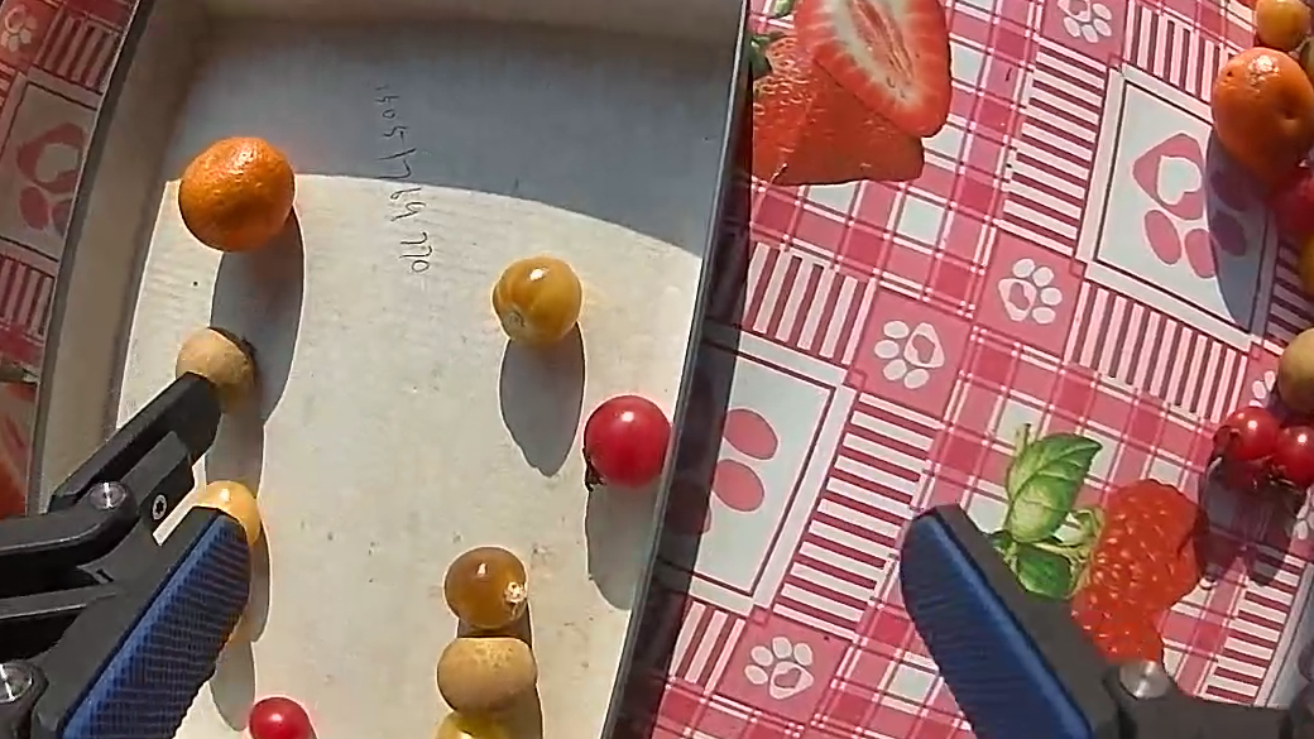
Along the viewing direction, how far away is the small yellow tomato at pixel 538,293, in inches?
7.8
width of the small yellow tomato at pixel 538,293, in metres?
0.023
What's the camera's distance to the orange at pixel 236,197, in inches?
8.4
